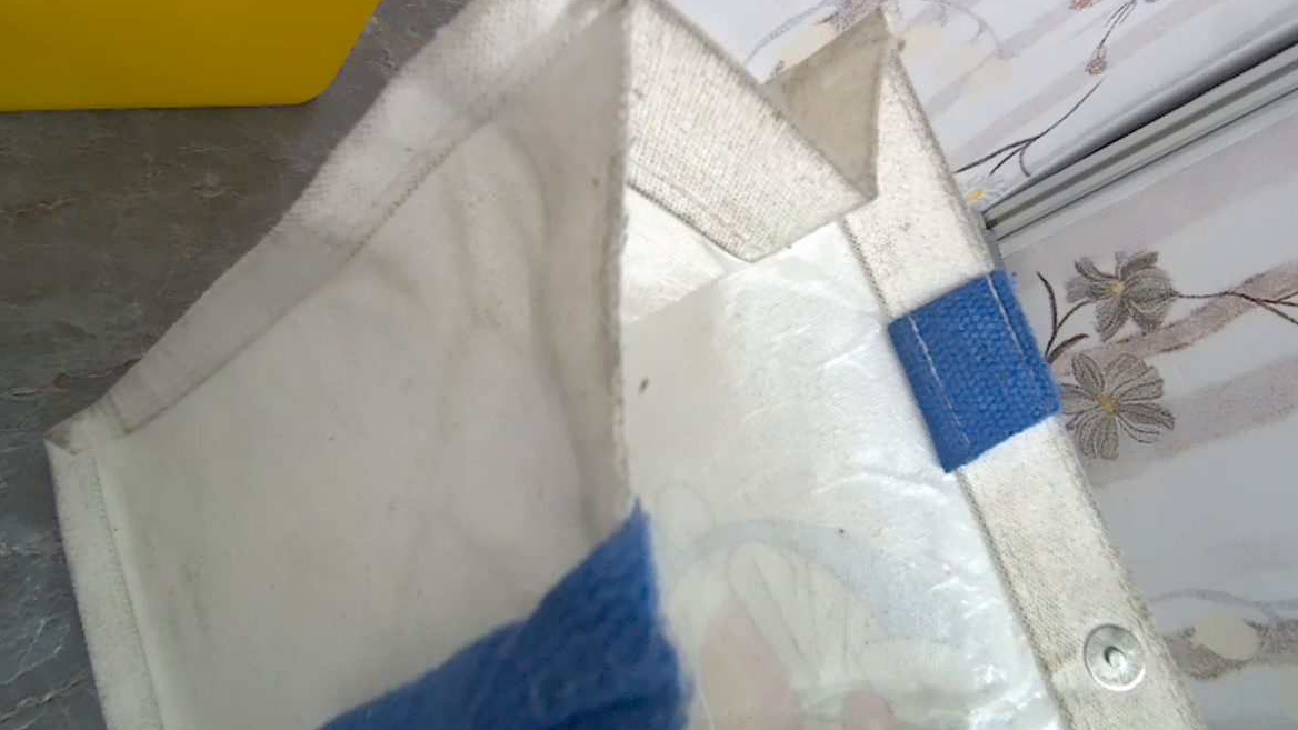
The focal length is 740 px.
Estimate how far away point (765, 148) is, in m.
0.17
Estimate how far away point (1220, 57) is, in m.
0.67
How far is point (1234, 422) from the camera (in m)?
0.67
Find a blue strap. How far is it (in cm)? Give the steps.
Position in the image: (968, 351)
Endpoints: (915, 396), (1036, 343)
Apparent span = √((1036 − 915)² + (396 − 343)²) = 132 px
Real span ≈ 3.4 cm
Distance from the camera = focal length × real span / apparent span = 740 × 3.4 / 132 = 19.1 cm
